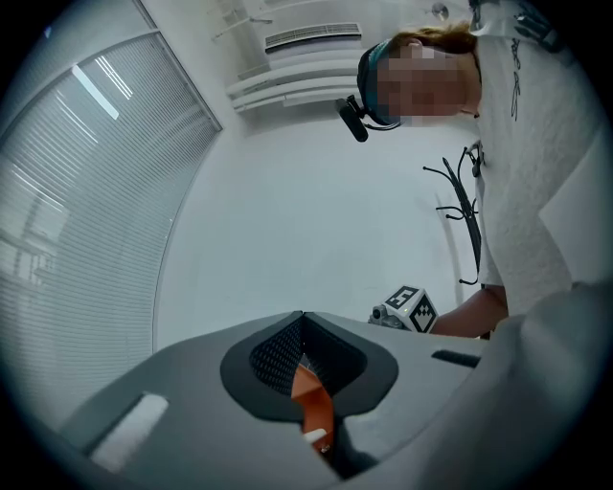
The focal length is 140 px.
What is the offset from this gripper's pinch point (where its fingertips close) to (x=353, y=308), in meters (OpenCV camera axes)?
(0.239, 0.274, 0.556)

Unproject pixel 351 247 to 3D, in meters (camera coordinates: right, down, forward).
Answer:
(0.254, 0.022, 0.768)

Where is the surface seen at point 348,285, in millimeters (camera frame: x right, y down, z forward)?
(224, 218, 709)

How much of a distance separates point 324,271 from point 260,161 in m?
1.142

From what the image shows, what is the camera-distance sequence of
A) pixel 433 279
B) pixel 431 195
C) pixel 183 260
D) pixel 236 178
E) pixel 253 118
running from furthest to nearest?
pixel 253 118, pixel 236 178, pixel 183 260, pixel 431 195, pixel 433 279

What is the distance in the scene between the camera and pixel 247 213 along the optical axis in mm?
1020

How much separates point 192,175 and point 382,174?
53.95 inches

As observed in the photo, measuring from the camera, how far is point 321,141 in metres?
1.116

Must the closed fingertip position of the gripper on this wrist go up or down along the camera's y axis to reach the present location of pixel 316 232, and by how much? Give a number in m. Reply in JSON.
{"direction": "up", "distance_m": 0.120}

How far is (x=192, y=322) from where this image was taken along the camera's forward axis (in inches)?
33.41

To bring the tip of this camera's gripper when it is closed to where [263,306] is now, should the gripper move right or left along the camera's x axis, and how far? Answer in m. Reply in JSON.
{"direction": "left", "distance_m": 0.244}

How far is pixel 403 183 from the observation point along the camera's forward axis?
0.812 metres

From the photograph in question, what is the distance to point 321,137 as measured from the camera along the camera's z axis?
3.728ft

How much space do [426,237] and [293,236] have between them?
2.562 feet

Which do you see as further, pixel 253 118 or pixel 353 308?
pixel 253 118

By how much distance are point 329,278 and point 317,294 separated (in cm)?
10.5

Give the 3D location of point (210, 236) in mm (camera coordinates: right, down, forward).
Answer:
(-757, -52, 1041)

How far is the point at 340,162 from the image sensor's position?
98.2 cm

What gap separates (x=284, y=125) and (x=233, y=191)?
98.5cm

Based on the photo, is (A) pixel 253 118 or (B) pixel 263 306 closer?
(B) pixel 263 306

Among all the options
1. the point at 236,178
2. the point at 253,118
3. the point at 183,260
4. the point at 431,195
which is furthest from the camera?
the point at 253,118

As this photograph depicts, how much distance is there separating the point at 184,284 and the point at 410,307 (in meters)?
1.215

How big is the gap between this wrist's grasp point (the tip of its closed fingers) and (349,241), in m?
0.714

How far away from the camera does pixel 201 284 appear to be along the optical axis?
0.931 m

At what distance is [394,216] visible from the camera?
0.759 metres

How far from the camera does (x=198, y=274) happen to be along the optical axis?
3.155ft

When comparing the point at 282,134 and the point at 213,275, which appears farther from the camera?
the point at 282,134
